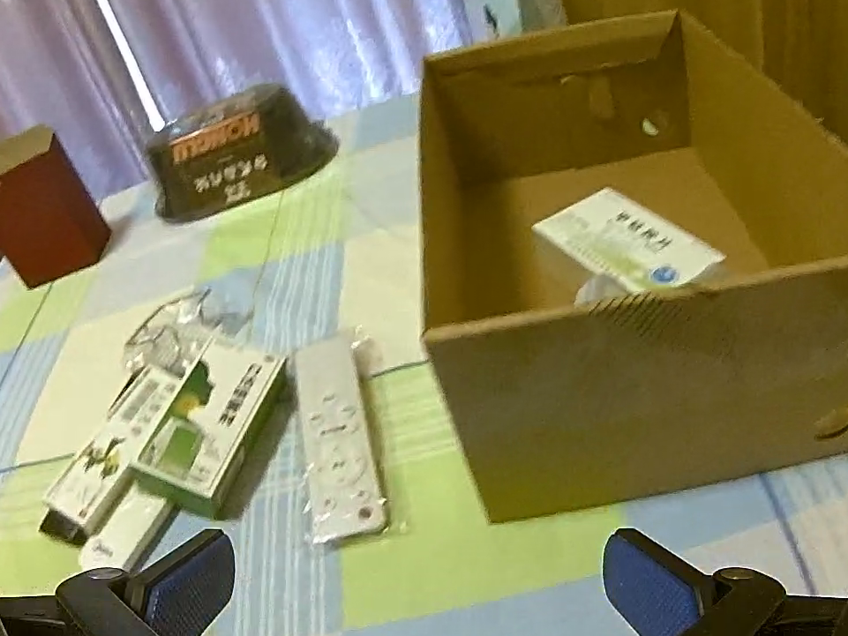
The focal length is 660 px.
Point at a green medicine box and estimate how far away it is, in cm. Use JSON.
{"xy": [203, 424], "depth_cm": 38.0}
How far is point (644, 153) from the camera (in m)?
0.512
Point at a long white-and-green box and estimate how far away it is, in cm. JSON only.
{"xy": [107, 452], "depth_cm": 39.5}
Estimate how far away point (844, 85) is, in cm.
74.9
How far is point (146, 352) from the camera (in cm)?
45.4
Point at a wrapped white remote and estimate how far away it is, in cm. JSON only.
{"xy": [341, 447], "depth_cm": 37.0}
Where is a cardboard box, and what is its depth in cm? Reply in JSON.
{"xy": [671, 376], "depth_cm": 24.7}
